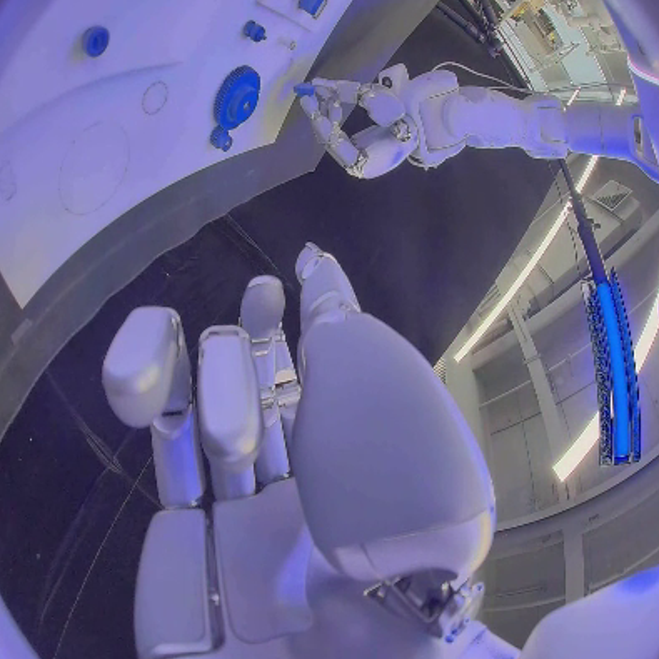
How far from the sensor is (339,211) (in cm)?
105.9

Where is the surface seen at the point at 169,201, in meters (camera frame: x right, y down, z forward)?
(-0.195, -0.128, 0.219)

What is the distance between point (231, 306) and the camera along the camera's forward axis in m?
0.883

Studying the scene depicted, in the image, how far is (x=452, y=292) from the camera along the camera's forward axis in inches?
49.87

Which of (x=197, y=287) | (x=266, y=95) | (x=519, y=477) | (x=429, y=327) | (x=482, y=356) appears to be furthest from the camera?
(x=482, y=356)

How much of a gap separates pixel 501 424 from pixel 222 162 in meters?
3.313

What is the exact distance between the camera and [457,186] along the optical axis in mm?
973

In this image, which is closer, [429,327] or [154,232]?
[154,232]

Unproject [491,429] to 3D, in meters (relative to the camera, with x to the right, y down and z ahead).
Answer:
(2.111, 1.026, 2.380)

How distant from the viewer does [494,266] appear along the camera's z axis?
3.824 ft

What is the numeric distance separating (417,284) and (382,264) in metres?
0.240

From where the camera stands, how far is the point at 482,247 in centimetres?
111.9

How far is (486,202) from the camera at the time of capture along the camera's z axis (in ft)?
3.275

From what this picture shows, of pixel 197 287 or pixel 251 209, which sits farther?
pixel 251 209

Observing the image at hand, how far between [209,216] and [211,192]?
46mm

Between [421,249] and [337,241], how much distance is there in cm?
45.5

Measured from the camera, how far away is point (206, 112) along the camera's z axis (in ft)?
0.548

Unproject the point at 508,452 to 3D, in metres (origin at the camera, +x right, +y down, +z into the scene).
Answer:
(2.198, 1.193, 2.092)

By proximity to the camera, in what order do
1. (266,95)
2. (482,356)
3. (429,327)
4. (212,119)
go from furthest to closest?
1. (482,356)
2. (429,327)
3. (266,95)
4. (212,119)

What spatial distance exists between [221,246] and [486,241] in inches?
55.19

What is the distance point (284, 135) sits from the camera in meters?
0.369

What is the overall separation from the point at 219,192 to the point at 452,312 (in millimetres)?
1416

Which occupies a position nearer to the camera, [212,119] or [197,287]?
[212,119]
